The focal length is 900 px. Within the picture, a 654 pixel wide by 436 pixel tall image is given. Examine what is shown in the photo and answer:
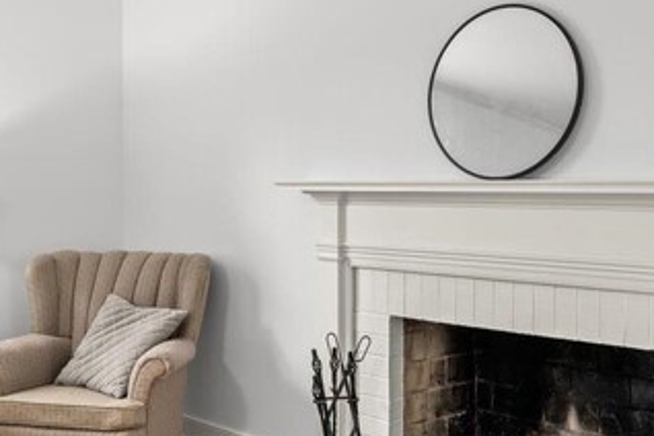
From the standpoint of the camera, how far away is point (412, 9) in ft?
11.5

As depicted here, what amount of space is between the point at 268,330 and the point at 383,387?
2.42ft

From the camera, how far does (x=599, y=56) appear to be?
2.96 meters

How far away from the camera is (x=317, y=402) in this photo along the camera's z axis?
3526 millimetres

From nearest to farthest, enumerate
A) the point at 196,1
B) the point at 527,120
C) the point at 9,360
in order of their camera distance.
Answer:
the point at 527,120
the point at 9,360
the point at 196,1

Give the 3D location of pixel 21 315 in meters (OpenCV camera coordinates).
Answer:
(-1.53, 0.49, 4.52)

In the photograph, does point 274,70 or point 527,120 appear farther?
point 274,70

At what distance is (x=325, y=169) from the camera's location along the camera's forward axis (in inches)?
152

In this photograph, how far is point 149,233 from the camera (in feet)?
15.6

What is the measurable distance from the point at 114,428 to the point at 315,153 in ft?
4.57

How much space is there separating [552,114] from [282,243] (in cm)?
145

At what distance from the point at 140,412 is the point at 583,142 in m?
1.92

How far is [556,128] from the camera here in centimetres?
303

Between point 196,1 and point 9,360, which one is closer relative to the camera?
point 9,360

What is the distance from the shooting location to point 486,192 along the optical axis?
3125 millimetres

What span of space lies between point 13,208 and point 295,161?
1.51m

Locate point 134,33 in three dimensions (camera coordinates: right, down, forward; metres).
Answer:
(-1.03, -0.98, 4.79)

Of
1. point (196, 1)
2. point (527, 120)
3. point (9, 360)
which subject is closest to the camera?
point (527, 120)

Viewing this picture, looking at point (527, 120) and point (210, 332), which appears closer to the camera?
point (527, 120)

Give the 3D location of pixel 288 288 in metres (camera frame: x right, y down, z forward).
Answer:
(-0.17, 0.31, 4.02)

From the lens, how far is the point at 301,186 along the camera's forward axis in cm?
370

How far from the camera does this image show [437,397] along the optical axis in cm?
370

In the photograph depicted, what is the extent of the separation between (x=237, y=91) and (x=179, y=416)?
1.50 metres
